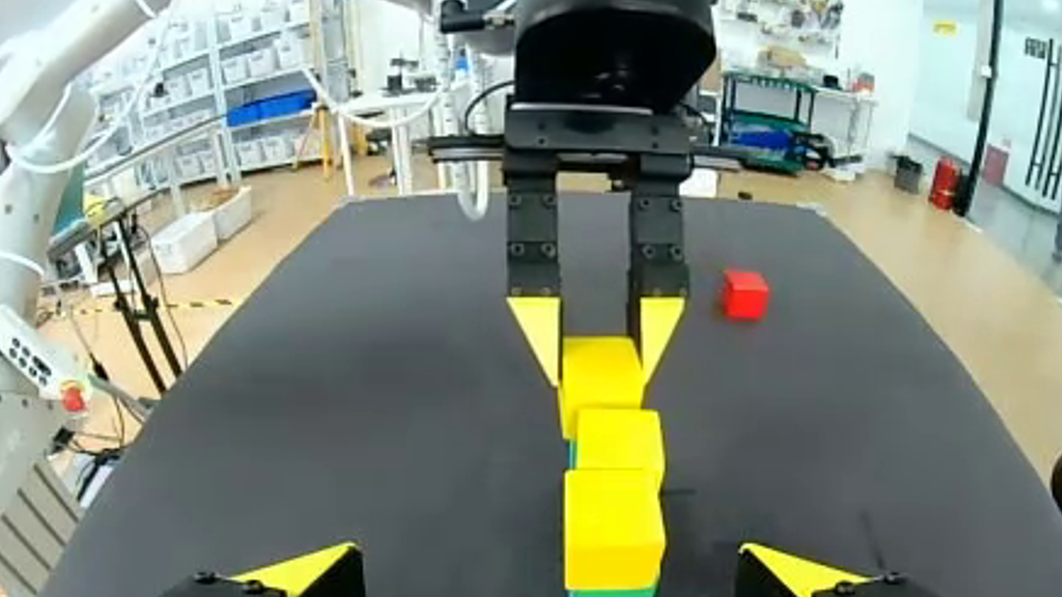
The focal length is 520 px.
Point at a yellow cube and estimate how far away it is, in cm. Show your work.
Location: (615, 534)
Endpoints: (566, 531), (663, 531)
Apparent span = 663 - 566 = 97 px
Actual span ≈ 2.9 cm
Depth = focal length * actual span / apparent span = 520 * 2.9 / 97 = 15.5 cm
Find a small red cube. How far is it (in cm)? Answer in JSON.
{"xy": [744, 293], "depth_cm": 40.2}
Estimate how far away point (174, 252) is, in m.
2.24
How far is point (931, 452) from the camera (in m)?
0.28
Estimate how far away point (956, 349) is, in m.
1.75
